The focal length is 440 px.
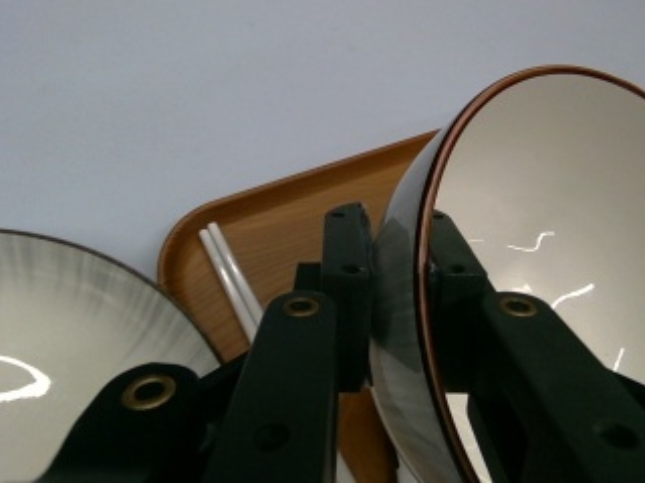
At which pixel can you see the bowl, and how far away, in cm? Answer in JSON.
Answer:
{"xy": [595, 242], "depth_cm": 15.9}

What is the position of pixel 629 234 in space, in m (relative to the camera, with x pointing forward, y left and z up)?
(0.154, -0.115, 0.003)

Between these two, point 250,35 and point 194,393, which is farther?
point 250,35

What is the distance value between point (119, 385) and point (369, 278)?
4.4 cm

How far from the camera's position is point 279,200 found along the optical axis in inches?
8.32

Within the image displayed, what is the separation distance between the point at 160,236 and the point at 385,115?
14.7 centimetres

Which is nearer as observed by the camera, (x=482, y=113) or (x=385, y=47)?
(x=482, y=113)

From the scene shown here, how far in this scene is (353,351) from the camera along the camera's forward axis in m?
0.083

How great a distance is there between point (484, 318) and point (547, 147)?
0.309 feet

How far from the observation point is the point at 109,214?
0.196 meters

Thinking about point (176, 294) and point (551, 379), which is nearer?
point (551, 379)

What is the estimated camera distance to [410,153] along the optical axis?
24.4 centimetres

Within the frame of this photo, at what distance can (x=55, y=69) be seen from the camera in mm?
226

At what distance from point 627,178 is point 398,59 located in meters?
0.185

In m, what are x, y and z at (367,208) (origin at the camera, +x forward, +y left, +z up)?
(0.222, -0.023, 0.017)

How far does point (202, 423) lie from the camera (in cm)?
6.5

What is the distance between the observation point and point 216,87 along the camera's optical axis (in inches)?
9.59

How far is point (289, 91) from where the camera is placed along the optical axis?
25.4 cm
